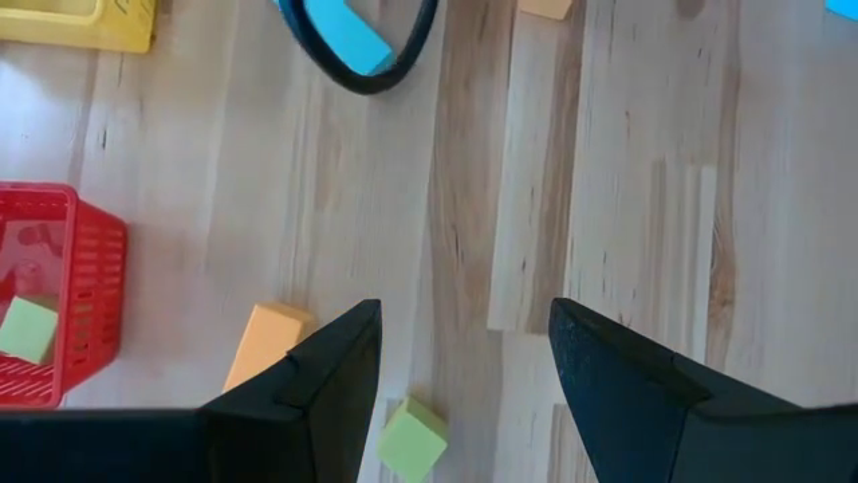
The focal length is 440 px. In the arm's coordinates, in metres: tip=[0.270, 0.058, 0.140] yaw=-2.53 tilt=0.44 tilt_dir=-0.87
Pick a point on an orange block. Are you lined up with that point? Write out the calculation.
Orange block: at (282, 322)
Spot straight below the gripper: (460, 299)
Offset right in the image ≈ -0.099 m
Offset up in the image ≈ -0.012 m
Image right, in the arm's axes = (cos(yaw), sin(yaw)) = (cos(-2.53), sin(-2.53)) = (-0.819, -0.574)
Image up, in the arm's axes = (-sin(yaw), cos(yaw)) = (0.574, -0.819)
Move = offset right × image right + offset up × image up = -0.099 × (-0.819, -0.574) + (-0.012) × (0.574, -0.819) = (0.074, 0.067) m
Target = tip + move = (0.270, 0.058) + (0.074, 0.067) = (0.344, 0.125) m
Distance to move = √(0.074² + 0.067²) = 0.100 m
Lined up (within 0.02 m)? 0.100 ≥ 0.02, so no
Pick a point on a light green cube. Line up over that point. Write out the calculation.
Light green cube: at (412, 444)
Spot straight below the gripper: (460, 299)
Offset right in the image ≈ -0.027 m
Offset up in the image ≈ -0.076 m
Image right, in the arm's axes = (cos(yaw), sin(yaw)) = (cos(-2.53), sin(-2.53)) = (-0.819, -0.574)
Image up, in the arm's axes = (-sin(yaw), cos(yaw)) = (0.574, -0.819)
Move = offset right × image right + offset up × image up = -0.027 × (-0.819, -0.574) + (-0.076) × (0.574, -0.819) = (-0.022, 0.078) m
Target = tip + move = (0.270, 0.058) + (-0.022, 0.078) = (0.248, 0.136) m
Distance to move = √((-0.022)² + 0.078²) = 0.081 m
Already lined up (within 0.02 m)? 0.081 ≥ 0.02, so no
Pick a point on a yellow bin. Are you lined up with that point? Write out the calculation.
Yellow bin: at (99, 24)
Spot straight below the gripper: (460, 299)
Offset right in the image ≈ -0.196 m
Offset up in the image ≈ 0.149 m
Image right, in the arm's axes = (cos(yaw), sin(yaw)) = (cos(-2.53), sin(-2.53)) = (-0.819, -0.574)
Image up, in the arm's axes = (-sin(yaw), cos(yaw)) = (0.574, -0.819)
Move = offset right × image right + offset up × image up = -0.196 × (-0.819, -0.574) + 0.149 × (0.574, -0.819) = (0.246, -0.010) m
Target = tip + move = (0.270, 0.058) + (0.246, -0.010) = (0.516, 0.048) m
Distance to move = √(0.246² + (-0.010)²) = 0.246 m
Lined up (within 0.02 m)? 0.246 ≥ 0.02, so no
